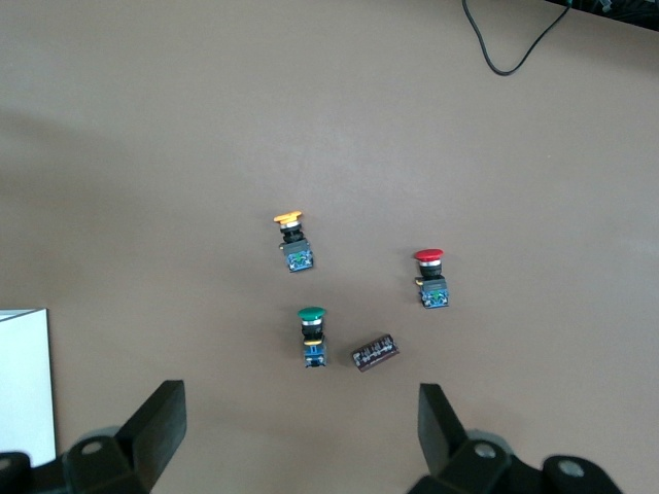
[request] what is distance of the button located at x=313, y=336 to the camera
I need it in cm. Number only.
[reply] 54.5
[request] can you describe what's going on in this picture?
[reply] a few small push-button switches and a dark rectangular part with pale markings are lying on a plain greyish-beige surface. black gripper fingers poke in from the bottom, a white panel sits at the left edge, and a dark cable loops in at the top right.
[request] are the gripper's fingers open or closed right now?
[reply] they're open, with a wide gap between them.
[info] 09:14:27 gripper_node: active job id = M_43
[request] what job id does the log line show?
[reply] M_43
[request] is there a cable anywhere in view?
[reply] yes, at the top right
